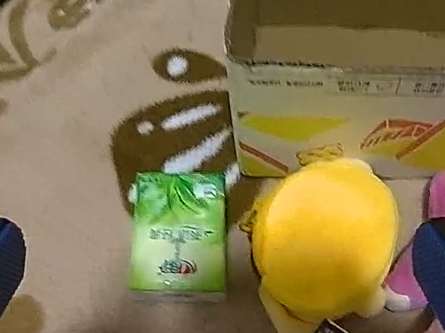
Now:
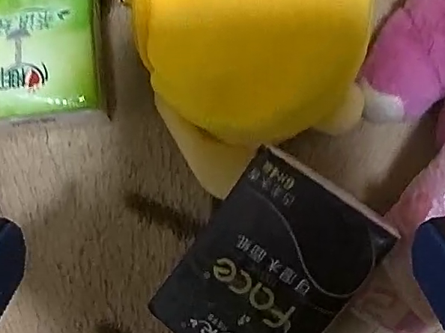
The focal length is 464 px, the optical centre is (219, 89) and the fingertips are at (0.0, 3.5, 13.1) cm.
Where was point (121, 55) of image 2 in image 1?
[236, 260]
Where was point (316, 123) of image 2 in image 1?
[357, 309]
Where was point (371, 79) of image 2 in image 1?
[391, 285]
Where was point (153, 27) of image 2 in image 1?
[266, 247]
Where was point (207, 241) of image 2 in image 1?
out of view
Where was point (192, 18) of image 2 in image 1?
[291, 243]
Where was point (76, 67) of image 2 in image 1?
[213, 266]
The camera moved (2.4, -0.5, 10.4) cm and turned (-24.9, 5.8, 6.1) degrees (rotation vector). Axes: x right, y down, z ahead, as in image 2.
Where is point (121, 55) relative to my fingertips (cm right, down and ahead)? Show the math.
Same point in image 1: (236, 260)
Lens distortion: too large to triangulate
Estimated depth ~ 17.3 cm
Right of the camera = (x - centre x) * depth / focal length = (121 - 219) * 17.3 / 464 = -3.7 cm
Down from the camera = (y - centre y) * depth / focal length = (55 - 89) * 17.3 / 464 = -1.3 cm
From the fingertips = (right, down, depth) - fingertips = (-3.7, -1.3, 17.3) - (0.0, 3.5, 13.1) = (-3.7, -4.8, 4.2) cm
Is that point where the fingertips would close? no
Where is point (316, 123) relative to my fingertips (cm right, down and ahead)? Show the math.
Same point in image 1: (357, 309)
Lens distortion: too large to triangulate
Estimated depth ~ 14.0 cm
Right of the camera = (x - centre x) * depth / focal length = (316 - 219) * 14.0 / 464 = 2.9 cm
Down from the camera = (y - centre y) * depth / focal length = (123 - 89) * 14.0 / 464 = 1.0 cm
From the fingertips = (right, down, depth) - fingertips = (2.9, 1.0, 14.0) - (0.0, 3.5, 13.1) = (2.9, -2.5, 0.9) cm
Is that point where the fingertips would close? no
